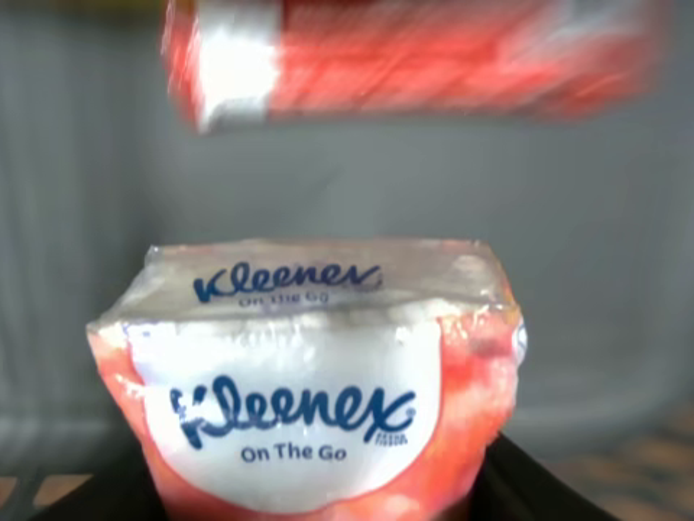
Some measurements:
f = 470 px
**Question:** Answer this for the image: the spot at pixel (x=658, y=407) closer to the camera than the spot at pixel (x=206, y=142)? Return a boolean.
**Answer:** false

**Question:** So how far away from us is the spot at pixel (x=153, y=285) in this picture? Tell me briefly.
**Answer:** 6.4 centimetres or so.

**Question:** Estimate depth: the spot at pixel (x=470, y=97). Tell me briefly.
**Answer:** Looks like 16.4 centimetres.

